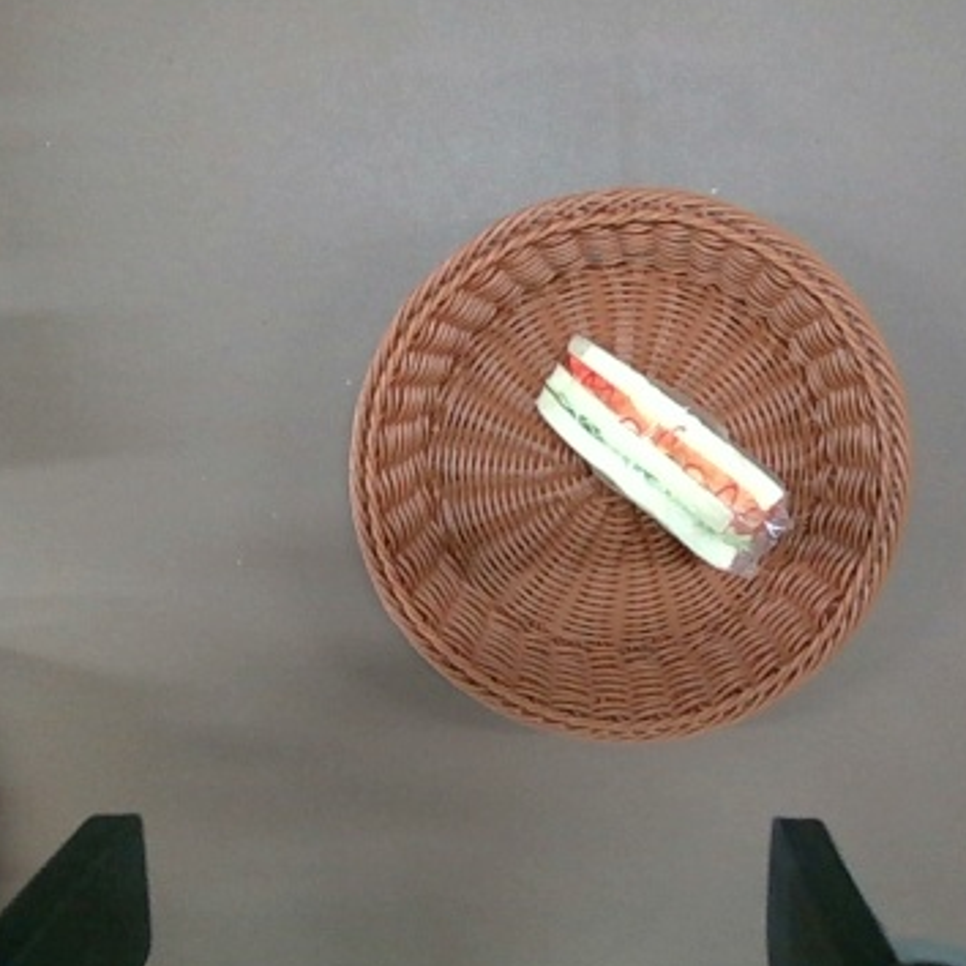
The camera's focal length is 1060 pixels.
Find the distance between the basket and the camera.
Options: 60.7 cm | 28.9 cm
60.7 cm

Can the hand, opened 40 cm, get around the basket?
Options: Yes | No
Yes

